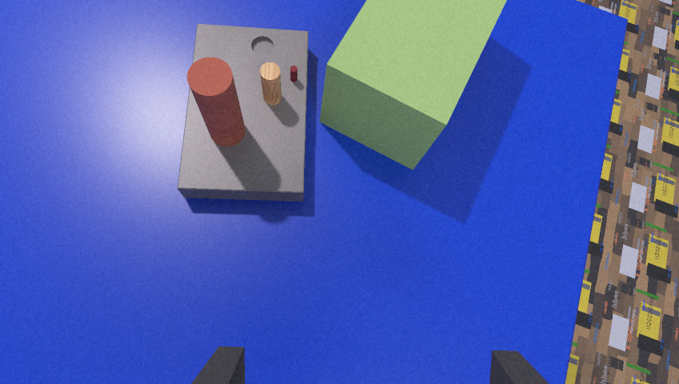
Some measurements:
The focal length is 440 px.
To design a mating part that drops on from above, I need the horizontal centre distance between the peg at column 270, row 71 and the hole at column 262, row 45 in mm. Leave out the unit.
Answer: 34
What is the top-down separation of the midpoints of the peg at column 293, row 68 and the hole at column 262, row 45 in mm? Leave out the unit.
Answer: 29
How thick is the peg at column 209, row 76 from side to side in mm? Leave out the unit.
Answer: 19
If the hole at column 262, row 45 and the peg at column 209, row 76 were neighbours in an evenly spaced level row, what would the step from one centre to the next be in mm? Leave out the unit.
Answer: 58
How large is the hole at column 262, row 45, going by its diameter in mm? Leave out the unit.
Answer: 13
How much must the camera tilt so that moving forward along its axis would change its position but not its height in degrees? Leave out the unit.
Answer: 72
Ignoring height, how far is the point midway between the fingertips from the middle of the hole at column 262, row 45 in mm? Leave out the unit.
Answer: 179
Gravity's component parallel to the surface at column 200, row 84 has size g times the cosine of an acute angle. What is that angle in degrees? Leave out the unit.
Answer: 90
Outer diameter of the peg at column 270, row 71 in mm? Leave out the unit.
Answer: 10
